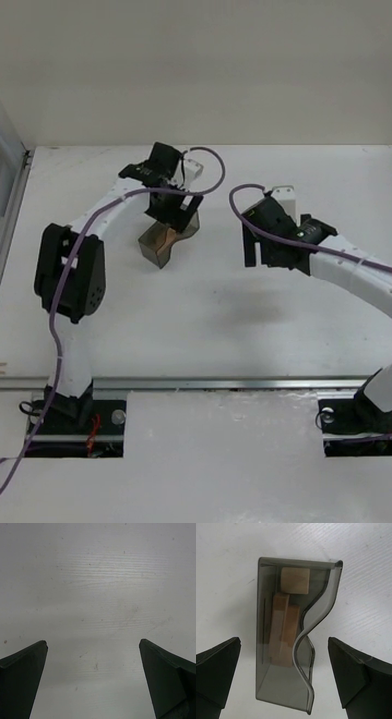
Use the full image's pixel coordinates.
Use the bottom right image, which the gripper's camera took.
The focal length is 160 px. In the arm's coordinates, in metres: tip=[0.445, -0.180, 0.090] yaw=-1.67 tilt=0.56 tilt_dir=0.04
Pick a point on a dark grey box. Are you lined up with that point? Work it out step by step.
Dark grey box: at (275, 686)
Spot straight below the gripper: (288, 619)
Gap right in the image ≈ -0.023 m
Gap up in the image ≈ -0.120 m
Image right, in the arm's axes = (cos(yaw), sin(yaw)) = (cos(-1.67), sin(-1.67)) = (-0.099, -0.995)
Image up, in the arm's axes = (-sin(yaw), cos(yaw)) = (0.995, -0.099)
Move = gap right * image right + gap up * image up = -0.023 * (-0.099, -0.995) + (-0.120) * (0.995, -0.099) = (-0.117, 0.035) m
New position = tip + move = (0.445, -0.180) + (-0.117, 0.035) = (0.328, -0.145) m
Distance to move = sqrt((-0.117)^2 + 0.035^2) = 0.122 m
Lined up (within 0.02 m)? 0.122 >= 0.02, so no
